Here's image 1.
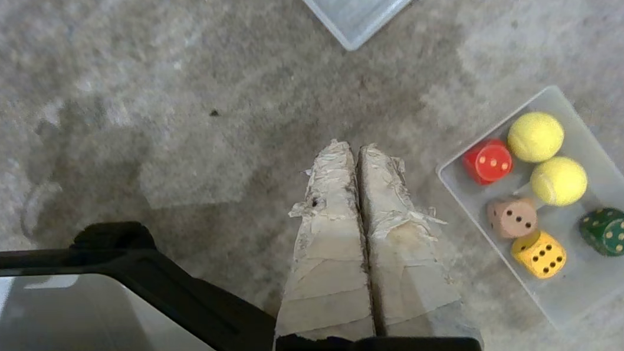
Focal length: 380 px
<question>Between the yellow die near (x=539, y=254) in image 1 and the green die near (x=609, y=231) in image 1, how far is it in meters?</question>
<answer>0.091</answer>
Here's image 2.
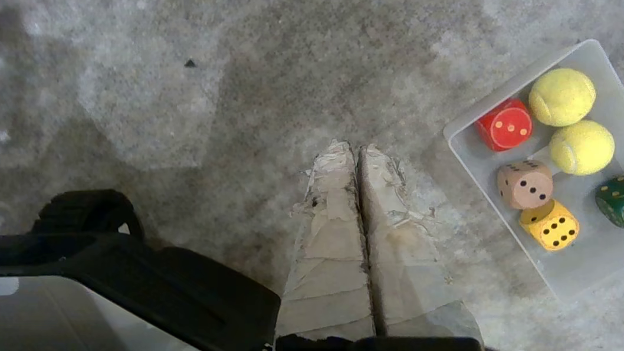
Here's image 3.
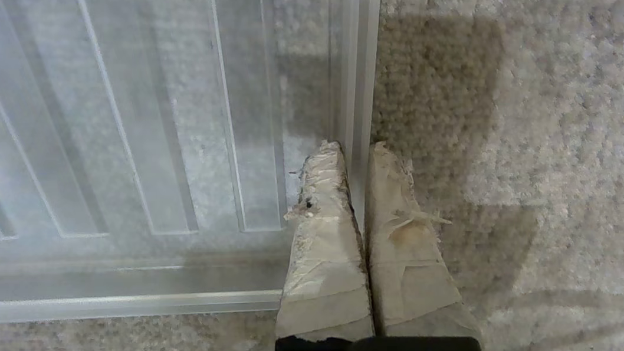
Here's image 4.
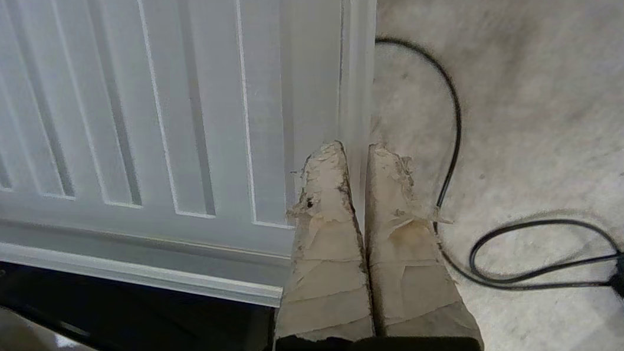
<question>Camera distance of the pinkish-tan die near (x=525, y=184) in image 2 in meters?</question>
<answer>0.435</answer>
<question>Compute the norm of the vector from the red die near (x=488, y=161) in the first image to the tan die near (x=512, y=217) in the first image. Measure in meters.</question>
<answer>0.080</answer>
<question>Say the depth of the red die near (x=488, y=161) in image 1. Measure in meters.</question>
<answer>0.479</answer>
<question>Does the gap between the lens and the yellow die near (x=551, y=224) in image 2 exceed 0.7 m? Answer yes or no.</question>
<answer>No.</answer>
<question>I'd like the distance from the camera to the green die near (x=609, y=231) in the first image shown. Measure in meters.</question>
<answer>0.473</answer>
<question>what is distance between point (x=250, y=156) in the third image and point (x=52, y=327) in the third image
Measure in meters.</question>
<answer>0.117</answer>
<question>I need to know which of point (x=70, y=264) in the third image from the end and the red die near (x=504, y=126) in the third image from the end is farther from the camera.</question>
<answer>red die near (x=504, y=126) in the third image from the end</answer>
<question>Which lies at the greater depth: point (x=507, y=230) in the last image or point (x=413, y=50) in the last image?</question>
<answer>point (x=507, y=230) in the last image</answer>
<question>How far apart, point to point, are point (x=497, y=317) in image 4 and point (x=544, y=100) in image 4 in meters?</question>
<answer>0.316</answer>
